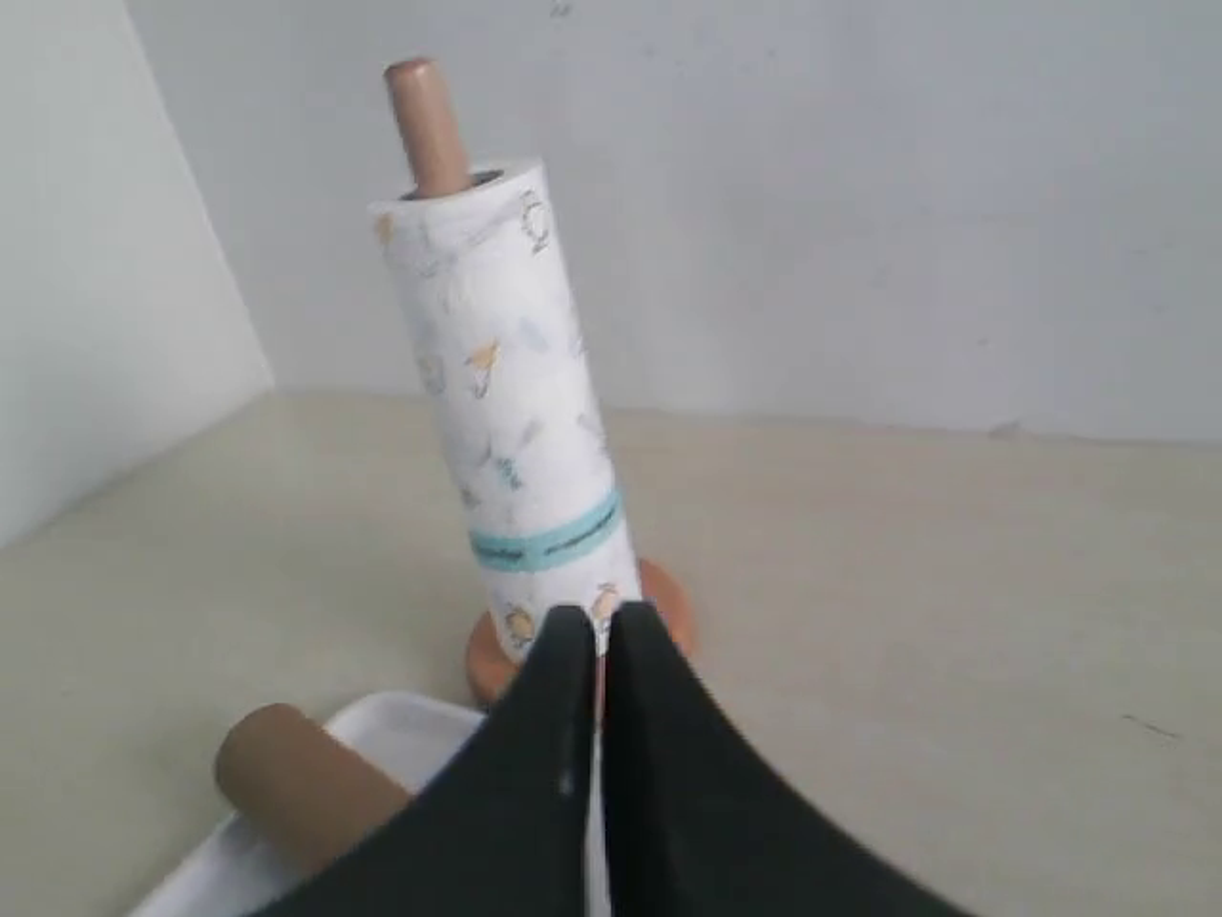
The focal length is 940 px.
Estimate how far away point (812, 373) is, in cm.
70.3
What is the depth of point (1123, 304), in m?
0.56
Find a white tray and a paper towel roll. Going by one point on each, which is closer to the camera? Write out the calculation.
White tray: at (409, 734), depth ≈ 51.3 cm
Paper towel roll: at (472, 256), depth ≈ 42.4 cm
Compare the depths: 42.4 < 51.3
Answer: paper towel roll
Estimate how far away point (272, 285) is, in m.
1.04
